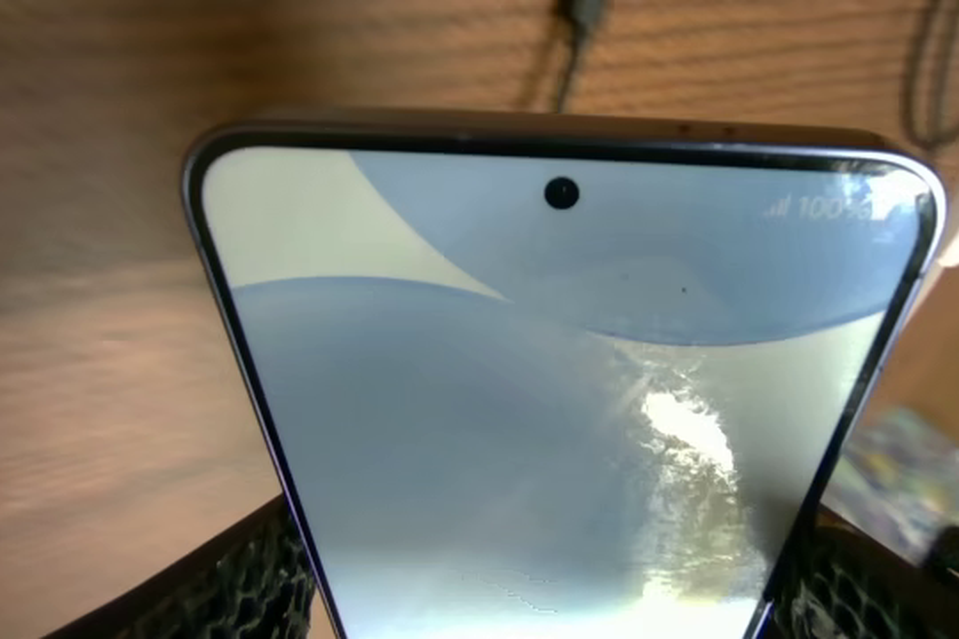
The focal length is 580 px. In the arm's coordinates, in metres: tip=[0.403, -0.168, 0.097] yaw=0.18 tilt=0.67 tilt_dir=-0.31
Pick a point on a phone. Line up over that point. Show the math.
Phone: at (563, 309)
Spot straight below the gripper: (553, 524)
Offset right in the image ~ 0.002 m
Offset up in the image ~ 0.046 m
Image right, in the arm's axes = (cos(yaw), sin(yaw)) = (cos(0.18), sin(0.18)) = (0.984, 0.179)
Image up, in the arm's axes = (-sin(yaw), cos(yaw)) = (-0.179, 0.984)
Move = offset right * image right + offset up * image up = 0.002 * (0.984, 0.179) + 0.046 * (-0.179, 0.984) = (-0.006, 0.046) m
New position = tip + move = (0.403, -0.168) + (-0.006, 0.046) = (0.397, -0.122) m
Distance to move = sqrt((-0.006)**2 + 0.046**2) = 0.046 m
Lined up before the move (within 0.02 m)? 0.046 >= 0.02, so no
